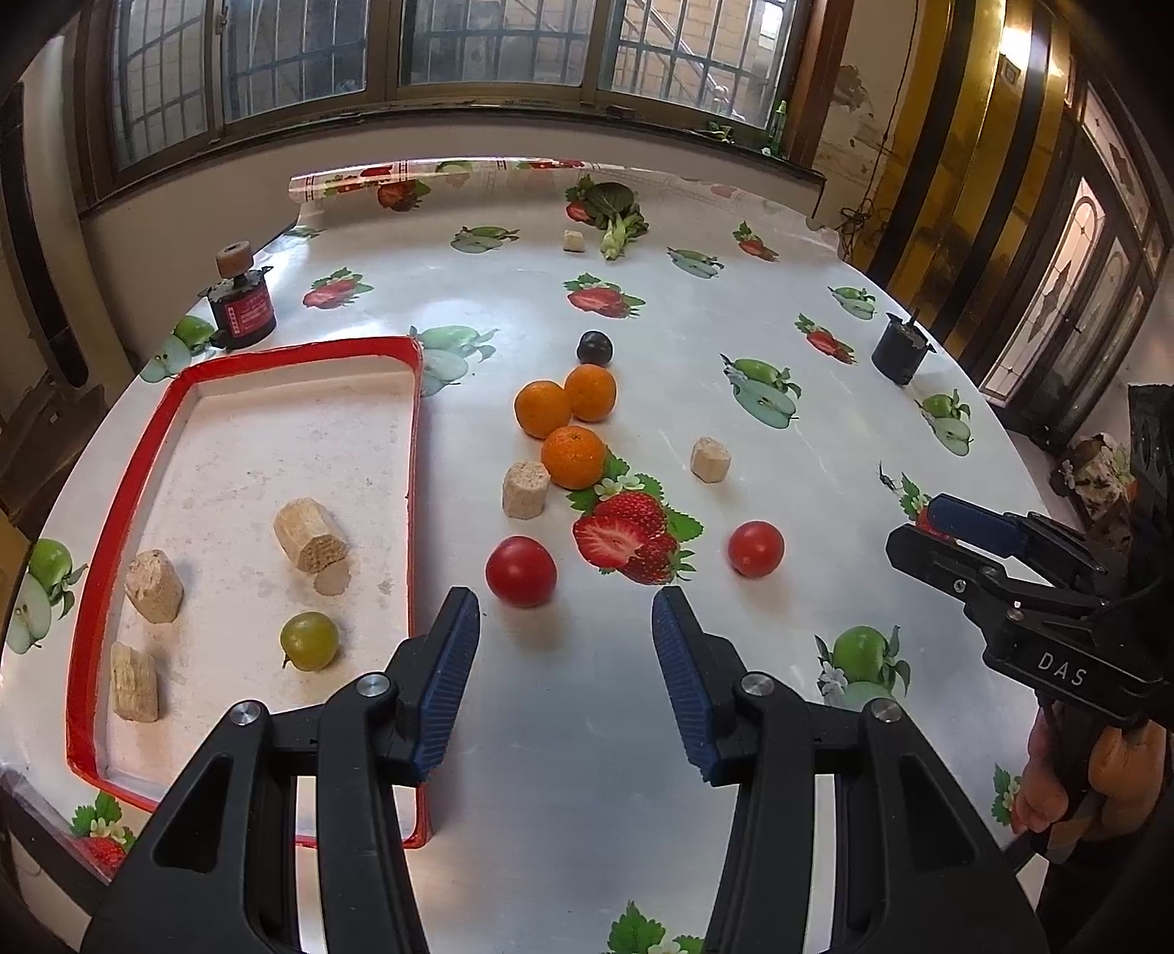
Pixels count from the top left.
Find the depth of the red tomato at (519, 568).
Answer: 197 millimetres
teleop here, will the red tomato at (519, 568) fit between the pads at 50 millimetres open? Answer yes or no.
Answer: Yes
What is the direct line distance between the red-rimmed tray at (250, 432) and the red tomato at (519, 568)?
Answer: 215 millimetres
